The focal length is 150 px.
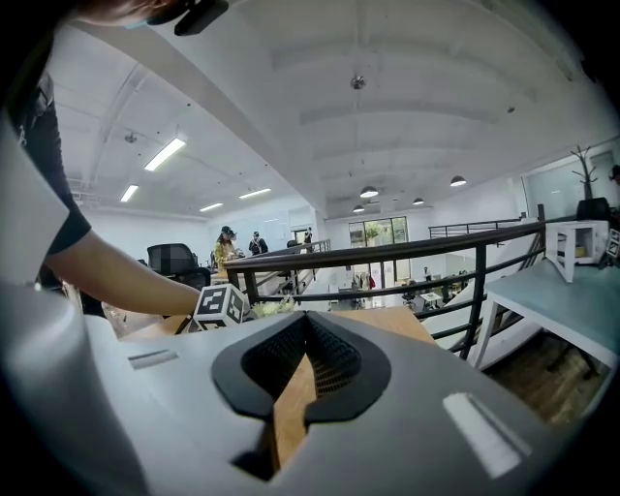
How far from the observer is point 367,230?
21.829ft

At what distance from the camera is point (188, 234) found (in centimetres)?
519.6

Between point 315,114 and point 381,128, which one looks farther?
point 381,128

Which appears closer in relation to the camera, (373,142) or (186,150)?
(186,150)

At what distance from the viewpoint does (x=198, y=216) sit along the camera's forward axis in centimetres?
550.1

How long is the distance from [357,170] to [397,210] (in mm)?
3057

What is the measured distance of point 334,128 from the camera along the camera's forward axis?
3.018m

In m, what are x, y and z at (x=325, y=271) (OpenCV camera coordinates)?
(0.567, 0.887, 4.665)

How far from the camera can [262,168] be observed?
452.2 cm

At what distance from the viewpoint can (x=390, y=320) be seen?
481 mm

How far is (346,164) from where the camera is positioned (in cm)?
467.0

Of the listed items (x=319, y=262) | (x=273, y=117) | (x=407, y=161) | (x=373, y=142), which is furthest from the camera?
(x=407, y=161)

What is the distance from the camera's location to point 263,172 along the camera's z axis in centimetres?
482.7

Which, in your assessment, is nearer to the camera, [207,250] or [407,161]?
[407,161]

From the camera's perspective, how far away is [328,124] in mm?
2886

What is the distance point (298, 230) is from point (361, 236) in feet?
10.125

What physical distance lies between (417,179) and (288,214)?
597.2cm

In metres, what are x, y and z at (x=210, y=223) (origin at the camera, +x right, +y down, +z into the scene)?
(-4.270, -0.919, 5.698)

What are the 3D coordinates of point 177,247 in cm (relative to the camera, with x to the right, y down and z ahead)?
(-85.5, 2.1, 77.4)

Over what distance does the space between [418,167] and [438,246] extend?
6.297 m

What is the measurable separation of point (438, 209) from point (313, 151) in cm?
658.2

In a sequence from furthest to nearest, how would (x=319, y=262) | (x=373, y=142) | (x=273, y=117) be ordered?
(x=373, y=142) → (x=273, y=117) → (x=319, y=262)

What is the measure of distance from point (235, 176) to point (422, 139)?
6211mm
